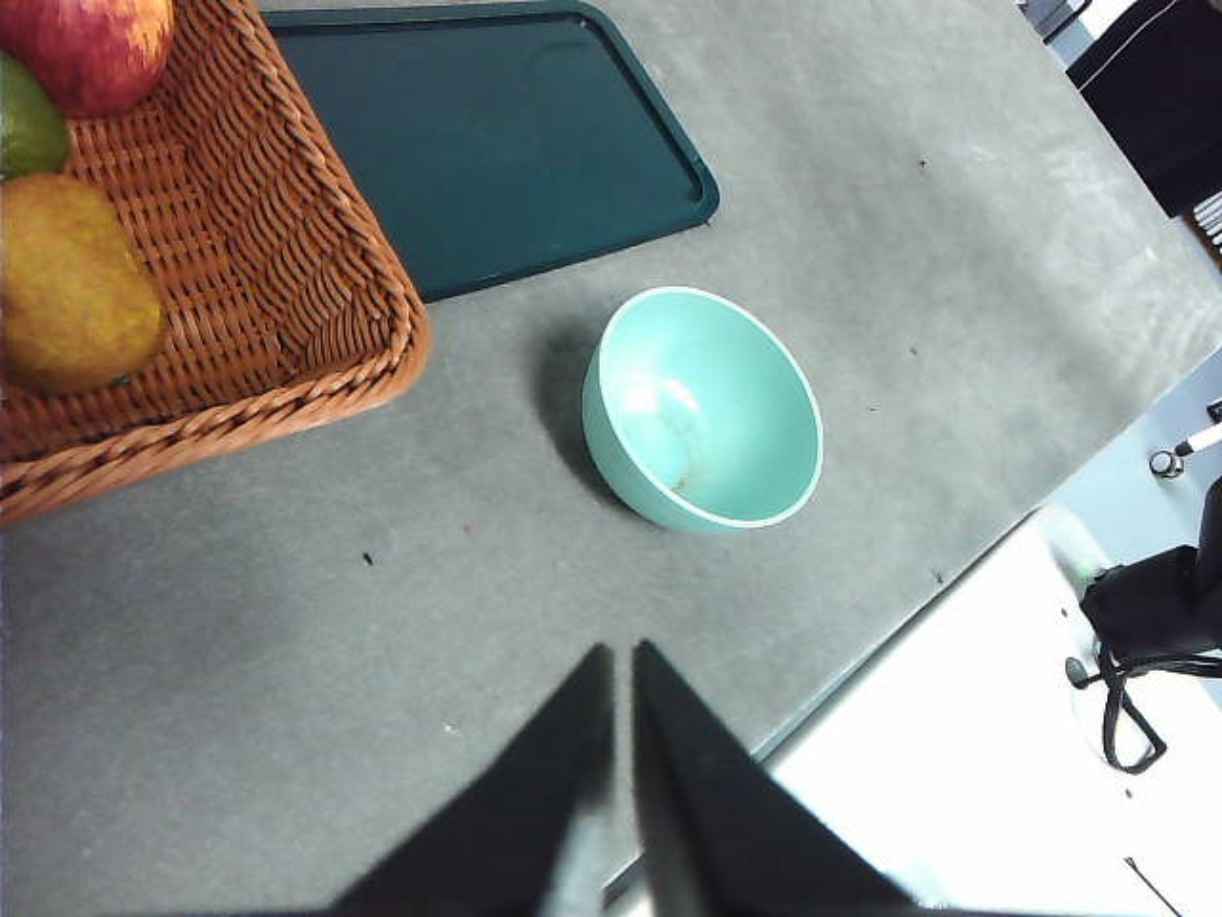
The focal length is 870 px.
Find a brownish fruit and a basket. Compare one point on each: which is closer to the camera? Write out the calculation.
Brownish fruit: at (83, 306), depth ≈ 27.1 cm
Basket: at (298, 323), depth ≈ 34.3 cm
Compare the depths: 27.1 < 34.3
Closer to the camera: brownish fruit
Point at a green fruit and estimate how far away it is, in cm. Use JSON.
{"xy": [35, 144], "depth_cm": 29.0}
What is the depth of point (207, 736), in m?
0.29
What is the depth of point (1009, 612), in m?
0.51
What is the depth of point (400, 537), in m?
0.35
